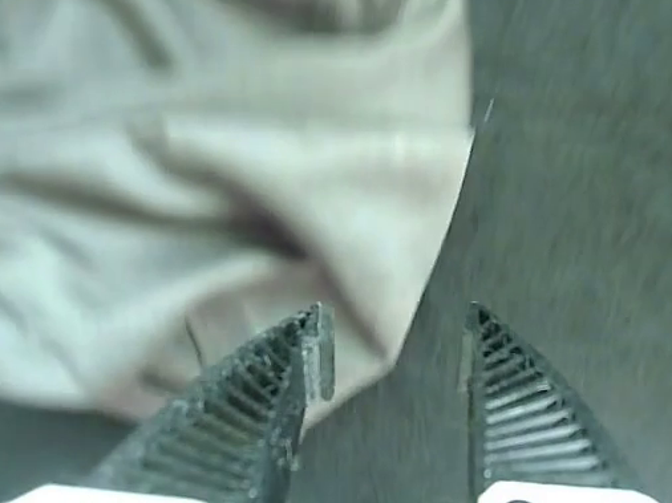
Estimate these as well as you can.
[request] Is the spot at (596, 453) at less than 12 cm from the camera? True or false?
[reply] True
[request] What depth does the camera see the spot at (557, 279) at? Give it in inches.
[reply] Around 6.5 in
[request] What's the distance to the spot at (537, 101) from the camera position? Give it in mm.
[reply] Around 160 mm
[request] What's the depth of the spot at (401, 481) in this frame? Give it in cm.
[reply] Around 17.6 cm
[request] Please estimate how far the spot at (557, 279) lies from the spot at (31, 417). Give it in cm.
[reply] Around 15.4 cm
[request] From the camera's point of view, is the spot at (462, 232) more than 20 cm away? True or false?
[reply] False
